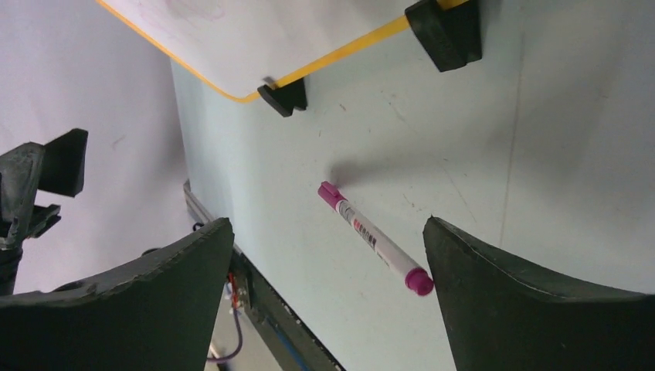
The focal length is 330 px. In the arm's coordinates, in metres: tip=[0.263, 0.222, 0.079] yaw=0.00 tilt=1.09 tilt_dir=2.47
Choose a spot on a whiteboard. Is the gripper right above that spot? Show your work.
Whiteboard: pixel (242, 42)
Where the gripper would land: (431, 197)
Error right in the image: about -0.121 m
Error up in the image: about 0.089 m
Image right, in the arm's axes = (cos(yaw), sin(yaw)) = (cos(0.00), sin(0.00)) = (1.000, 0.000)
Image up, in the arm's axes = (-sin(yaw), cos(yaw)) = (0.000, 1.000)
Move = error right * image right + error up * image up = -0.121 * (1.000, 0.000) + 0.089 * (0.000, 1.000) = (-0.121, 0.089) m
New position = tip + move = (0.263, 0.222) + (-0.121, 0.089) = (0.142, 0.311) m
Length of the move = sqrt((-0.121)^2 + 0.089^2) = 0.150 m
Lined up (within 0.02 m)? 0.150 >= 0.02, so no
